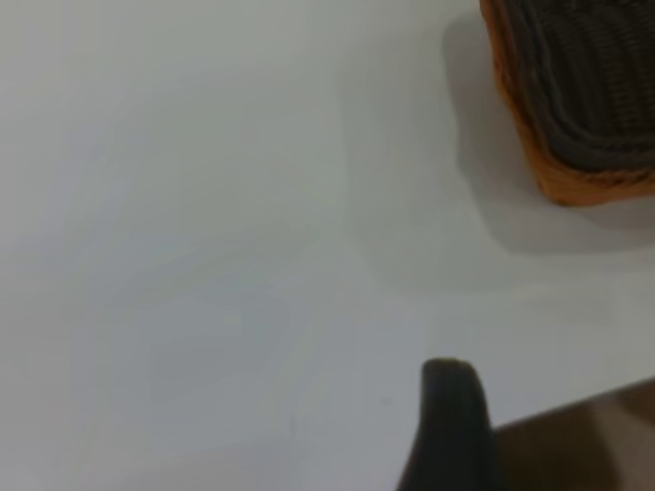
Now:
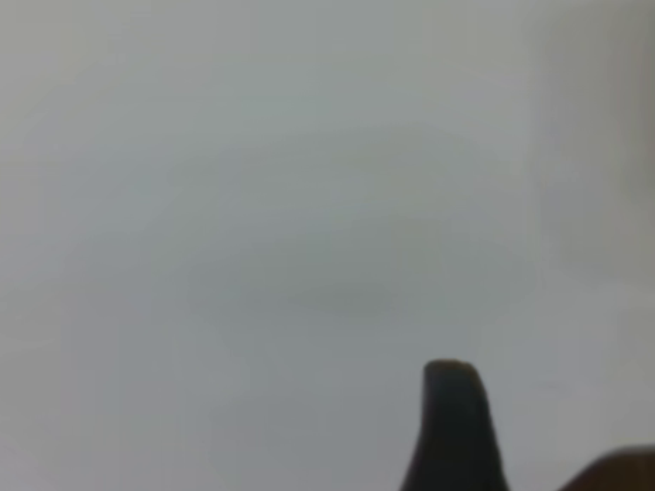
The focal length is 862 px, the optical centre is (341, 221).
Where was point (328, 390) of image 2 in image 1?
[193, 450]
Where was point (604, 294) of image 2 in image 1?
[422, 309]
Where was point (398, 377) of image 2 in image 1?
[255, 424]
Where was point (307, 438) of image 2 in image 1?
out of view
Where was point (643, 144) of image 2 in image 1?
[436, 165]
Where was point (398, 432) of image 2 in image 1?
[263, 475]
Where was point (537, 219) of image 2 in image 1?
[355, 251]
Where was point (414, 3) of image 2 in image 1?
[212, 60]
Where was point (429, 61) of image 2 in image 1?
[236, 116]
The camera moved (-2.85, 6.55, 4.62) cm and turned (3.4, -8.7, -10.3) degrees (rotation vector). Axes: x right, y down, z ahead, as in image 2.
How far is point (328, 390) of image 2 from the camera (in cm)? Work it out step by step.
In image 1: (193, 450)
Lens distortion: small
Without the rotation = (193, 450) rotated by (-3.4, 8.7, 10.3) degrees = (280, 482)
Shift in y = 482 - 390 = 92 px
Pixels from centre = 482 - 221 = 261 px
Depth = (focal length * move down - pixels from centre * move ahead) / shift = (862 * 6.55 - 261 * 4.62) / 92 = (5646.1 - 1205.82) / 92 = 4440.28 / 92 = 48.3 cm
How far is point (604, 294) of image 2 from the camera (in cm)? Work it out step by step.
In image 1: (422, 309)
Lens distortion: small
Without the rotation = (422, 309) rotated by (-3.4, 8.7, 10.3) degrees = (535, 389)
Shift in y = 389 - 294 = 95 px
Pixels from centre = 389 - 221 = 168 px
Depth = (focal length * move down - pixels from centre * move ahead) / shift = (862 * 6.55 - 168 * 4.62) / 95 = (5646.1 - 776.16) / 95 = 4869.94 / 95 = 51.3 cm
